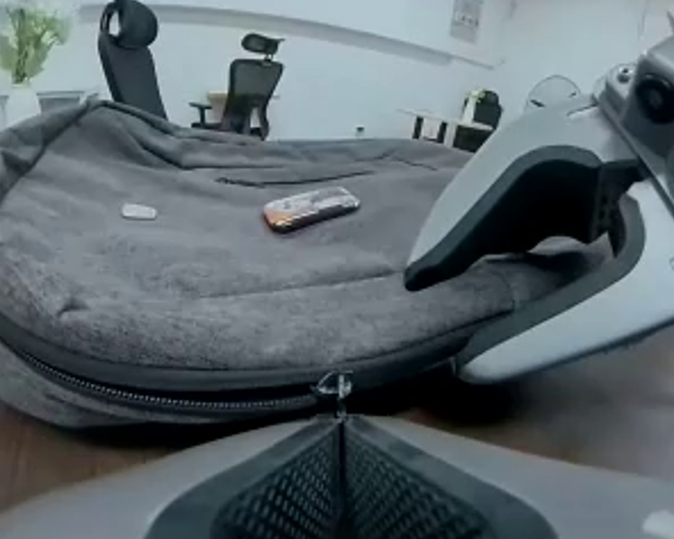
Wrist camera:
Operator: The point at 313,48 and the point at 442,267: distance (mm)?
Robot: 3539
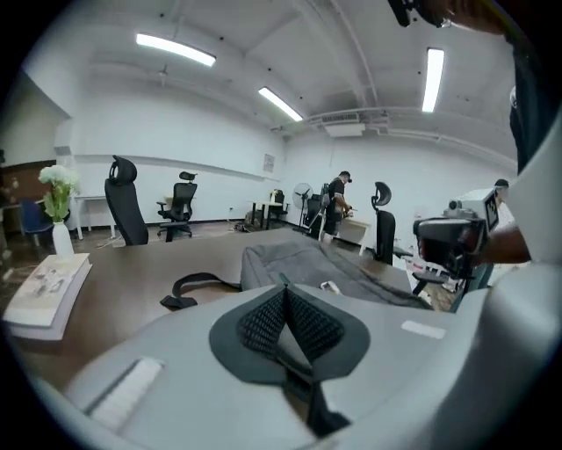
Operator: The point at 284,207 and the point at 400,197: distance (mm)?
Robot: 3318
